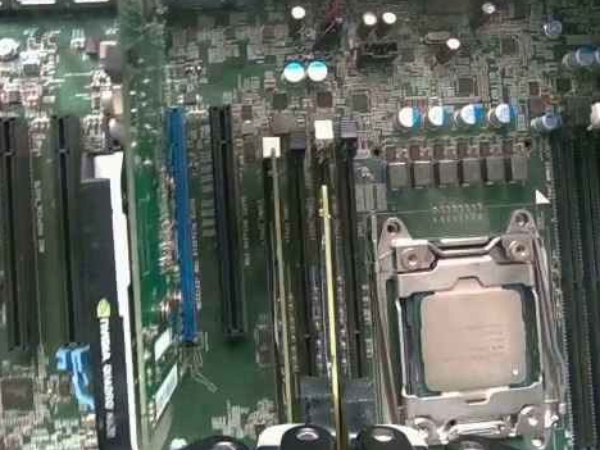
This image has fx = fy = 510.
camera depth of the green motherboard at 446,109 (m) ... 0.213
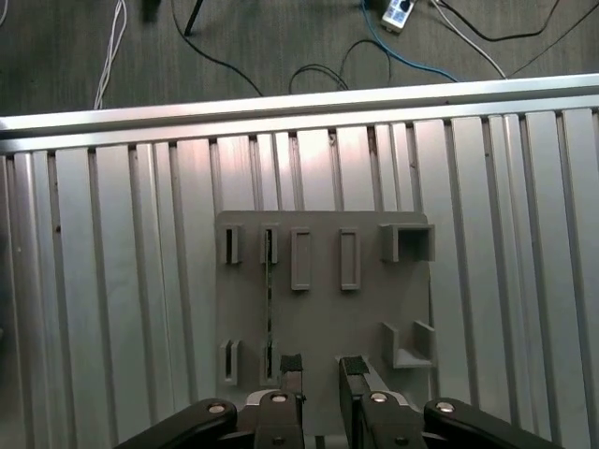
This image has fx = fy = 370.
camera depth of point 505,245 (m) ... 0.374
